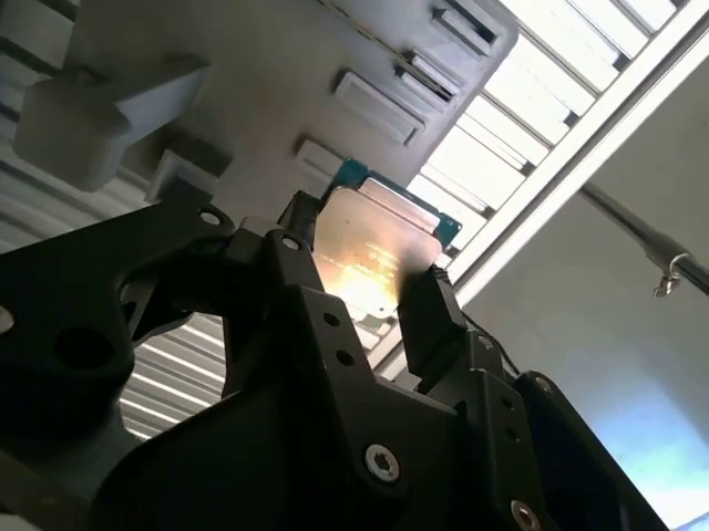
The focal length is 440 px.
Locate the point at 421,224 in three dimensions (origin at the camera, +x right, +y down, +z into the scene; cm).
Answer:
(2.2, -1.3, 14.0)

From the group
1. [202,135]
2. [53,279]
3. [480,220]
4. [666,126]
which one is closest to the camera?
[53,279]

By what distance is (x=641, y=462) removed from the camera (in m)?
1.856

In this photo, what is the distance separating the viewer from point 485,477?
0.071 m

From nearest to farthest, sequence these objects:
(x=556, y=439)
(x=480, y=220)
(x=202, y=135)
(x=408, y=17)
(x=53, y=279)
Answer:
1. (x=53, y=279)
2. (x=556, y=439)
3. (x=408, y=17)
4. (x=202, y=135)
5. (x=480, y=220)

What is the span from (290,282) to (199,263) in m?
0.022

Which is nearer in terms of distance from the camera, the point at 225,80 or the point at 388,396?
the point at 388,396

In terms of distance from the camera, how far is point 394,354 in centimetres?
39.0

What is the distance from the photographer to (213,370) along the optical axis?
15.67 inches

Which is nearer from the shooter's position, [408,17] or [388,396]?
[388,396]

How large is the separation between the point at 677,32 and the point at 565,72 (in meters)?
0.064

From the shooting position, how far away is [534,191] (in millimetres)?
310

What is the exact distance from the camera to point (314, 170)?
0.926 ft

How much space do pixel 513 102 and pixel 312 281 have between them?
23.7 cm

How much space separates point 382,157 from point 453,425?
0.226 m

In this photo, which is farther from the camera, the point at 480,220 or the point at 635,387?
the point at 635,387

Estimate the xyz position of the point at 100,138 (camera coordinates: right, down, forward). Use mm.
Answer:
(-85, -42, 146)

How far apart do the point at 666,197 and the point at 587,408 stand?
87.4 centimetres

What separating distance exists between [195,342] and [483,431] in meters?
0.343

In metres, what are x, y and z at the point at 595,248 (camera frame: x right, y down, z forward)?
(0.719, -0.049, 1.295)

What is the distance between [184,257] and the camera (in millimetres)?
96

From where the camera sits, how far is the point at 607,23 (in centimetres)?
25.6

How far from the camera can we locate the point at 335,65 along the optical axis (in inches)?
10.23
